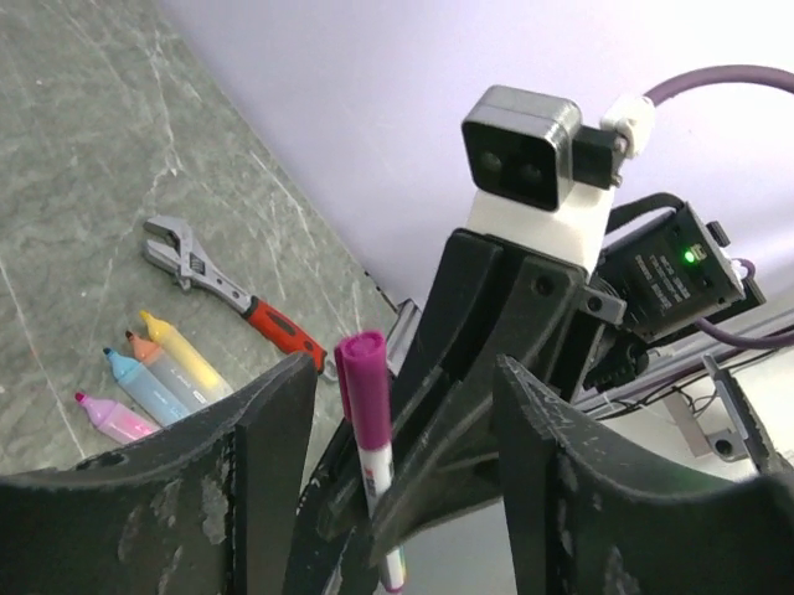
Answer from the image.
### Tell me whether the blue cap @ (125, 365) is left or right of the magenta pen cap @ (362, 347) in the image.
Left.

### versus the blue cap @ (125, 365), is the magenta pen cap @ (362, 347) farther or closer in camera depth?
Closer.

